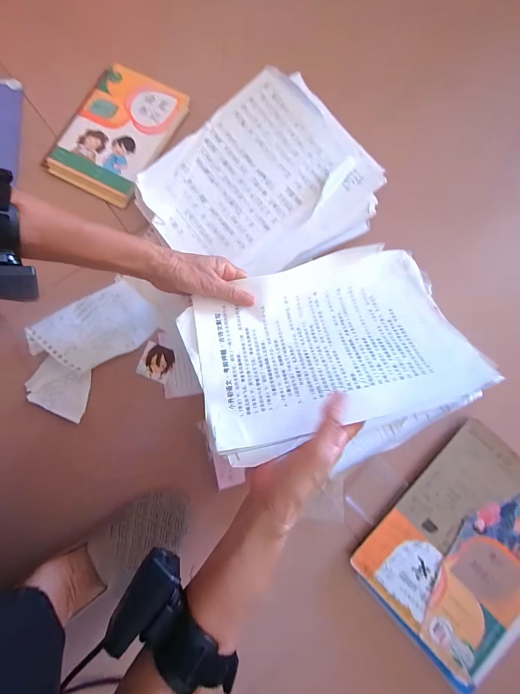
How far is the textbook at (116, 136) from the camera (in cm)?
48.7
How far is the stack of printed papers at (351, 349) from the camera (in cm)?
35.0
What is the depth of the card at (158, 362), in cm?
44.2
